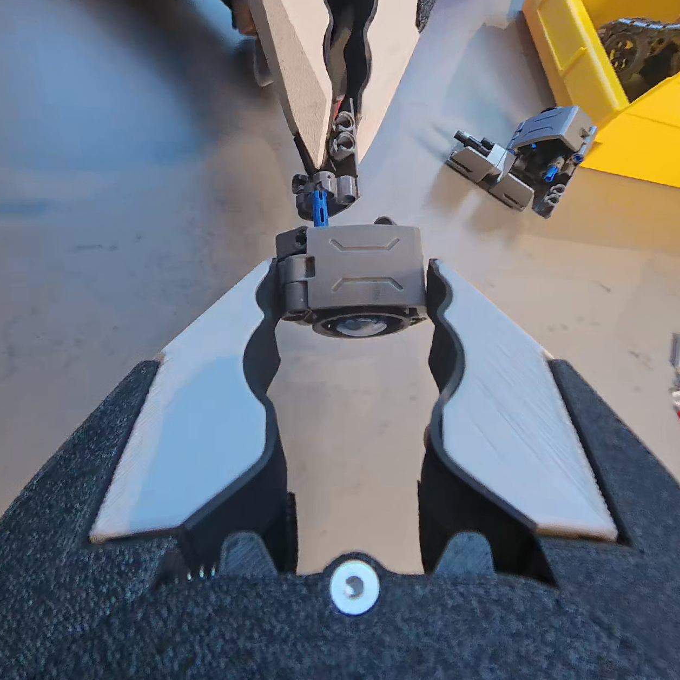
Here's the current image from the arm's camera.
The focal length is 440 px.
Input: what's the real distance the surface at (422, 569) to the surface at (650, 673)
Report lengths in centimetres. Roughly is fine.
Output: Around 14 centimetres.
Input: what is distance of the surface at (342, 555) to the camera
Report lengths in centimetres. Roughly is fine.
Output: Around 17 centimetres.
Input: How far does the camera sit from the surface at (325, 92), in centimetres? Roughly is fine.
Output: Around 14 centimetres.
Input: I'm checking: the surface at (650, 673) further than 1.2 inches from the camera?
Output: Yes.
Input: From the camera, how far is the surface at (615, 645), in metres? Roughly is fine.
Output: Around 0.05 metres.
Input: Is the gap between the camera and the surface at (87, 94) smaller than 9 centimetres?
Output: No.
